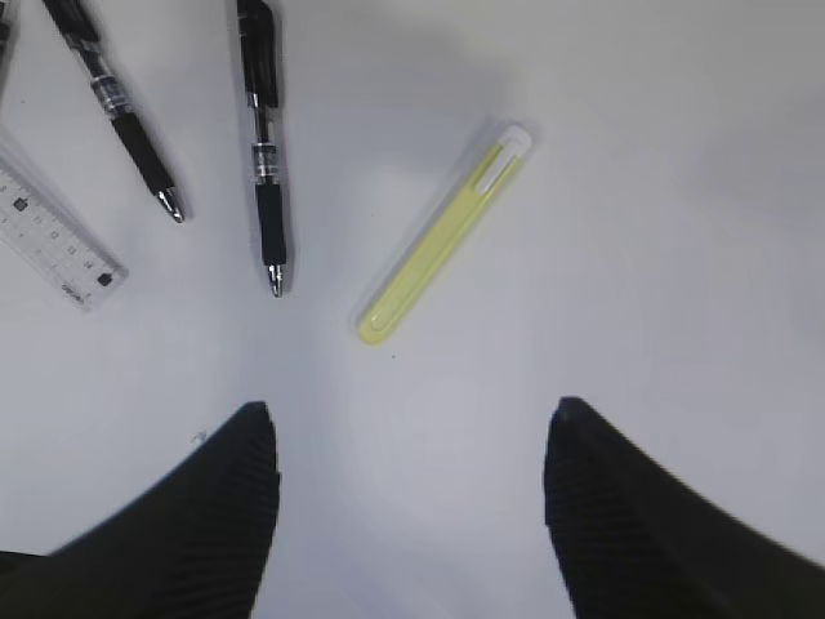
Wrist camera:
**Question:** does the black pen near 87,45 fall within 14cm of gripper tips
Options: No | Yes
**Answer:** No

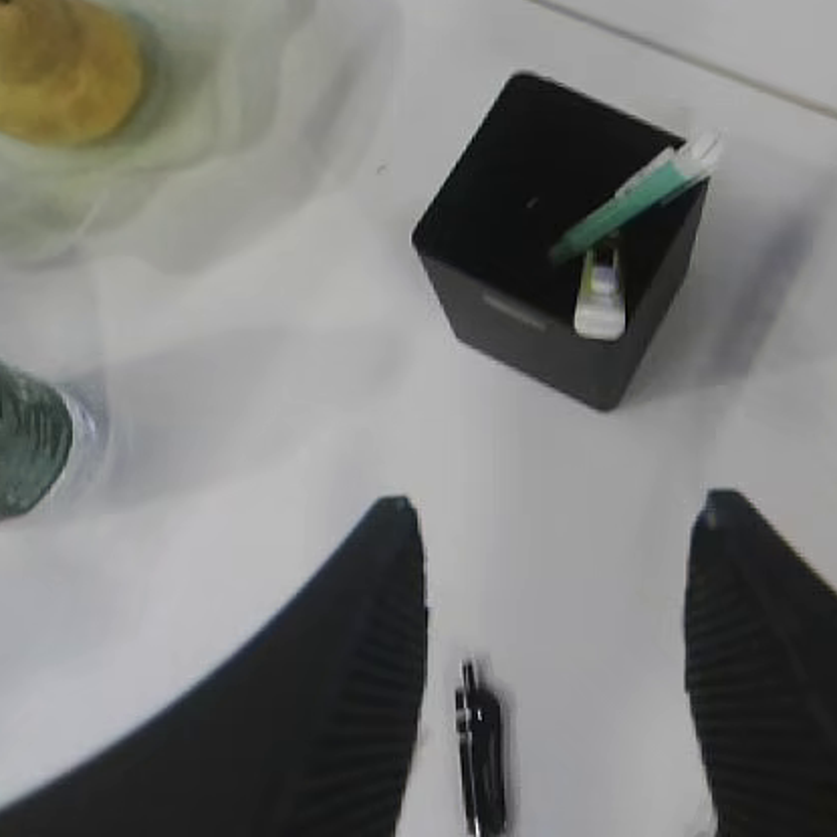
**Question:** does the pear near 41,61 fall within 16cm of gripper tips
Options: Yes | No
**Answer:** No

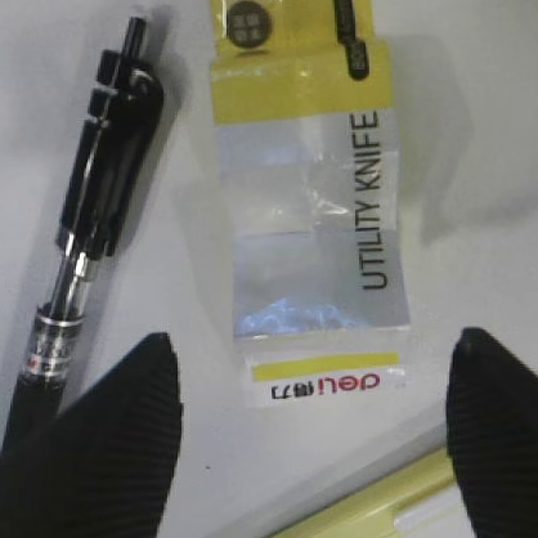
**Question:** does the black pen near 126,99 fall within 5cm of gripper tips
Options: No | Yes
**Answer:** No

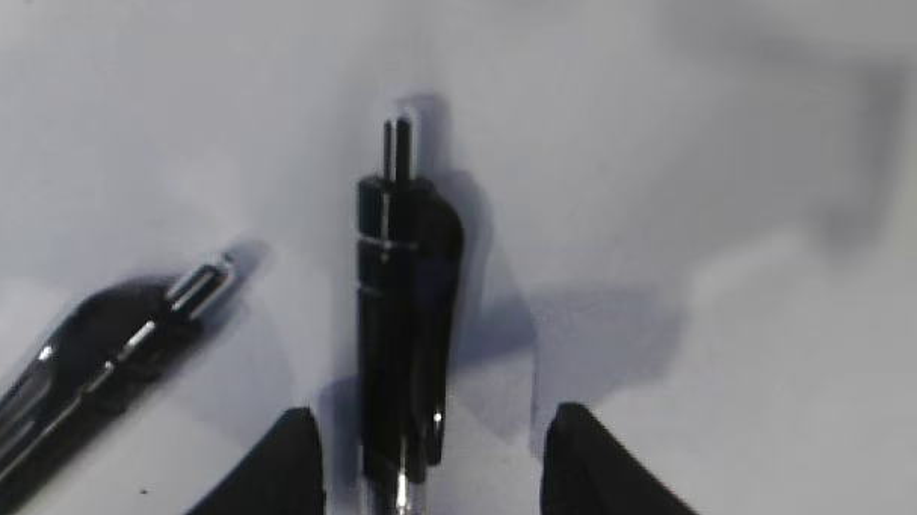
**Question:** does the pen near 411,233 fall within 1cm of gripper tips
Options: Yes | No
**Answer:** No

